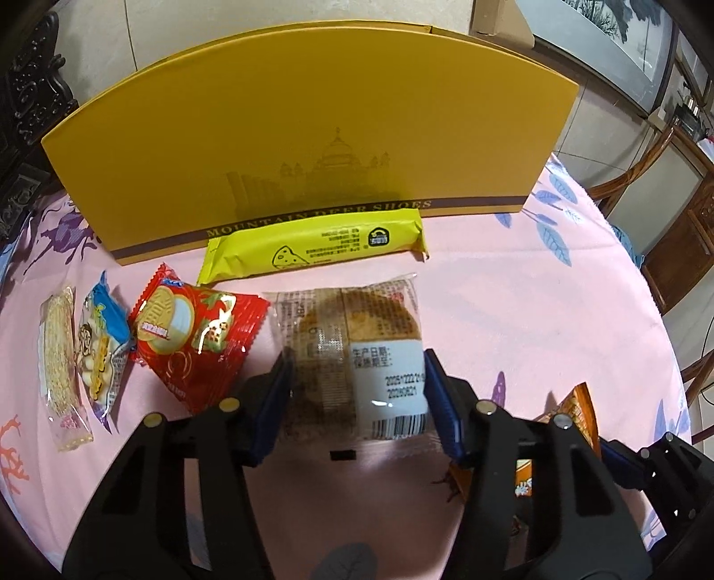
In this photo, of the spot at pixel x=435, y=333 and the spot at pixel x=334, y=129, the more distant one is the spot at pixel x=435, y=333.
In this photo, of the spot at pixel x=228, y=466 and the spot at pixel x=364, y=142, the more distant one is the spot at pixel x=364, y=142.
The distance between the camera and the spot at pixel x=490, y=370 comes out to 0.124 meters.
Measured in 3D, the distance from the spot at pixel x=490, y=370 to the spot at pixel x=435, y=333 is 0.036 meters.
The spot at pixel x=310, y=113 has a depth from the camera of 0.105 meters.
